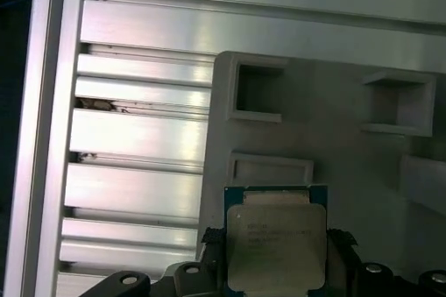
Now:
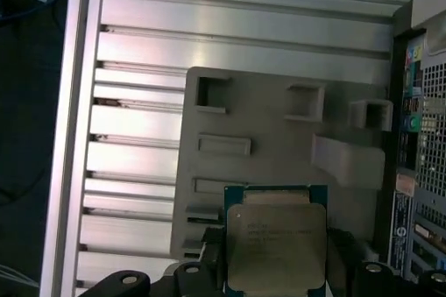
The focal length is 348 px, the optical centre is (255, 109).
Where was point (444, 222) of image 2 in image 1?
out of view
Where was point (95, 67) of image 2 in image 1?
[78, 51]
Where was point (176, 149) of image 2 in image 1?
[199, 174]
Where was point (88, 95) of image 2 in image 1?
[66, 92]
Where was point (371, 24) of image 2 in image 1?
out of view
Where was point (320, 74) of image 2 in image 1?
[410, 63]
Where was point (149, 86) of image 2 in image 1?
[158, 80]
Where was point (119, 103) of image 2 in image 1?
[113, 106]
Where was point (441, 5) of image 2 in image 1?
out of view
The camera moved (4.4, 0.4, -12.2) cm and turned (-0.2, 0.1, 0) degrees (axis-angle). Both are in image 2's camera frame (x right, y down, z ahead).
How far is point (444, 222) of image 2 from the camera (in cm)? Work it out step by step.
In image 1: out of view, so can't triangulate
Estimated depth ≈ 26.9 cm
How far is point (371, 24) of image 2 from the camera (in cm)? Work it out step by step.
In image 1: out of view, so can't triangulate
Estimated depth ≈ 37.7 cm
